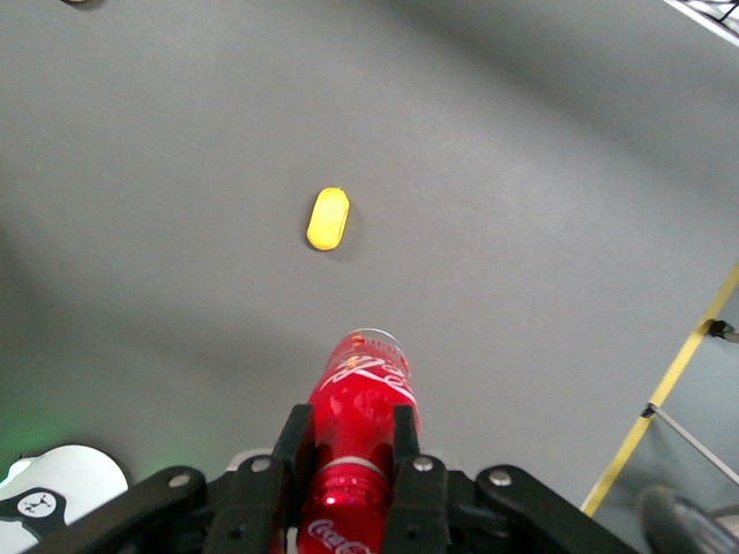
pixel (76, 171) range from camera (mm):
592
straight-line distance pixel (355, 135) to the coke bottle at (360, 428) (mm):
515
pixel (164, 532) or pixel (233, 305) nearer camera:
pixel (164, 532)
